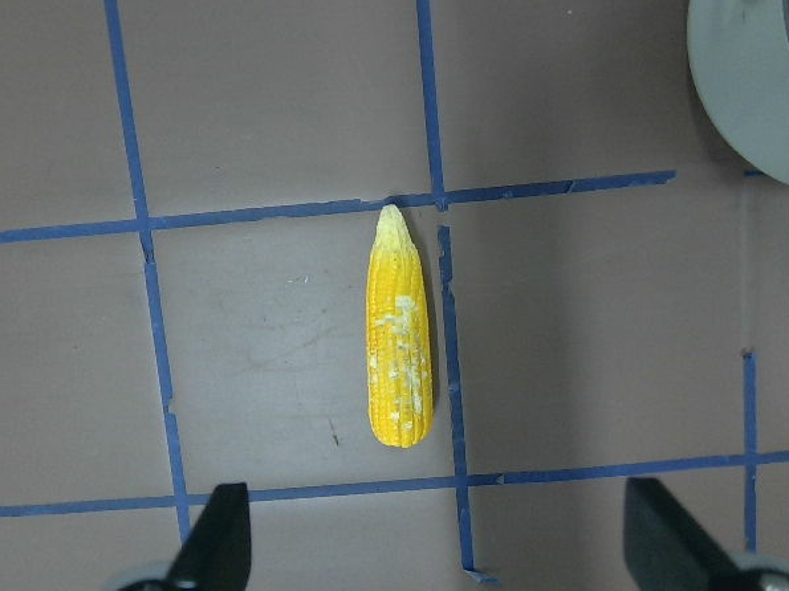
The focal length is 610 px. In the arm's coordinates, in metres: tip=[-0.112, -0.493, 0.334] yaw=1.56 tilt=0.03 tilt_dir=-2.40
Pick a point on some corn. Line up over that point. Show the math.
Corn: at (397, 306)
Where the gripper would land: (412, 318)
Gap right in the image ≈ -0.011 m
Gap up in the image ≈ 0.009 m
Image right, in the arm's axes = (cos(yaw), sin(yaw)) = (cos(1.56), sin(1.56)) = (0.011, 1.000)
Image up, in the arm's axes = (-sin(yaw), cos(yaw)) = (-1.000, 0.011)
Move = gap right × image right + gap up × image up = -0.011 × (0.011, 1.000) + 0.009 × (-1.000, 0.011) = (-0.009, -0.011) m
Goal = tip + move = (-0.112, -0.493) + (-0.009, -0.011) = (-0.121, -0.504) m
Distance to move = √((-0.009)² + (-0.011)²) = 0.014 m
Lined up before moving (within 0.02 m)? 0.014 < 0.02, so yes
